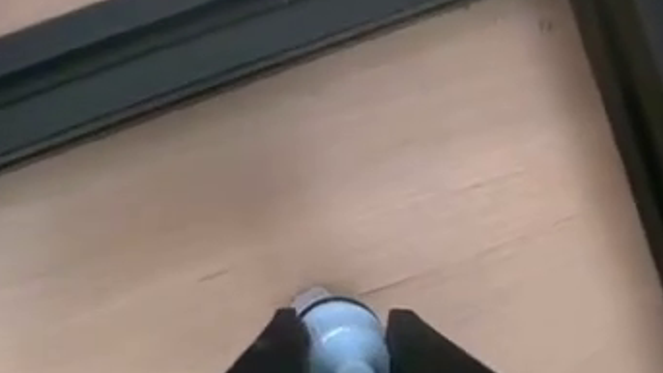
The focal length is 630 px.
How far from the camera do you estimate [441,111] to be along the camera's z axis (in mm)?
140

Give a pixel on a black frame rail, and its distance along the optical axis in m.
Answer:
(258, 0), 0.115 m

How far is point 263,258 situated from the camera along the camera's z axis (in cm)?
13.3

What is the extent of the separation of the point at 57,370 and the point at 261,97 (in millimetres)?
72

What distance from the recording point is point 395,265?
13.7cm

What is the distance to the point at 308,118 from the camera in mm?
135

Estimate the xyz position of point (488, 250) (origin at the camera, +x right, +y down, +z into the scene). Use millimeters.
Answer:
(35, 15, 141)

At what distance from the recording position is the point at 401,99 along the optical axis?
139 millimetres

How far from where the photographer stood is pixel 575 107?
14.5 centimetres

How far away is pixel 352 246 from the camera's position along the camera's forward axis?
0.136 metres

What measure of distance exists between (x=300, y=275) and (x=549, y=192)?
59 millimetres

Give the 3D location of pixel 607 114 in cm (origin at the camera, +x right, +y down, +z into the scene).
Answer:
(6.2, -1.6, 14.6)

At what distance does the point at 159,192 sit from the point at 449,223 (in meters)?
0.063

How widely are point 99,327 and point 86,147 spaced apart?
0.124 feet

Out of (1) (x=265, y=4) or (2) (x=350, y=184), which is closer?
(1) (x=265, y=4)

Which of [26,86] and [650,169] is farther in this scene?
[650,169]

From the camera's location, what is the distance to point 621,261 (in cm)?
14.7
